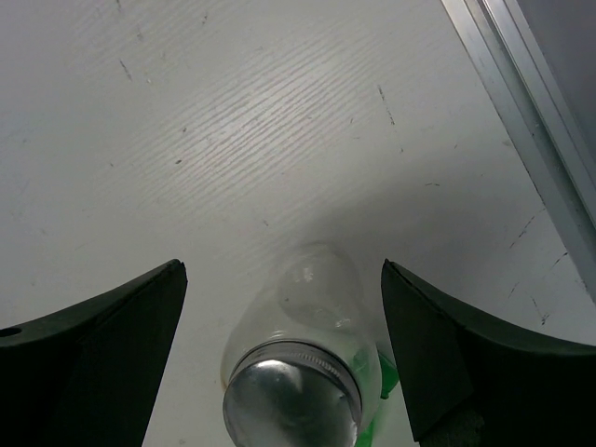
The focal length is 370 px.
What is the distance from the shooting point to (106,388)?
9.0 centimetres

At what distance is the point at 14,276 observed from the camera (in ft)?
0.959

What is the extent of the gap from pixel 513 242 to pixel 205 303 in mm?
217

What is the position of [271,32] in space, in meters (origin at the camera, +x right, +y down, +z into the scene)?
(-0.017, -0.122, 0.224)

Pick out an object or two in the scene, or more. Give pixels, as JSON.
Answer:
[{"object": "clear jar-like bottle", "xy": [296, 368]}]

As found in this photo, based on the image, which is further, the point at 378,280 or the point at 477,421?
the point at 378,280

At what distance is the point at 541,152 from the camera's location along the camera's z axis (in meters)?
0.218

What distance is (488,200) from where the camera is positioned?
22.8cm

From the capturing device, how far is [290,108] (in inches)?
9.16

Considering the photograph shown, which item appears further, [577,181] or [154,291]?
[577,181]

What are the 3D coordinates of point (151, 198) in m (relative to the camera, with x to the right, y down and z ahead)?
(-0.105, -0.022, 0.260)

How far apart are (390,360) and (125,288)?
0.203 metres

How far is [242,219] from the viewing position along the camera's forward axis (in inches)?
10.00

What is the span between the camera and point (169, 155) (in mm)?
251

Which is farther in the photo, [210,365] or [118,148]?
[210,365]

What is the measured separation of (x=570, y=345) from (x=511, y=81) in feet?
0.632

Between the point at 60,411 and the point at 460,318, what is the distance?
9.0 cm

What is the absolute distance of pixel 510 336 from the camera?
0.076m
